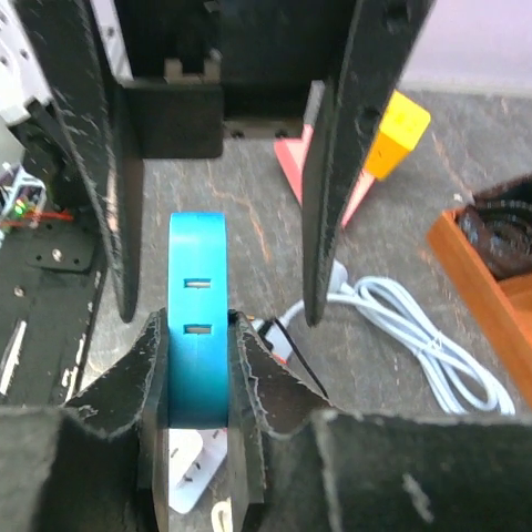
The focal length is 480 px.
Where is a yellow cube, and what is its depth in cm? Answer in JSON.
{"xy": [407, 119], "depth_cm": 48.5}
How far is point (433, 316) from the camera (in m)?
0.474
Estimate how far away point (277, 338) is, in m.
0.436
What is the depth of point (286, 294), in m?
0.487
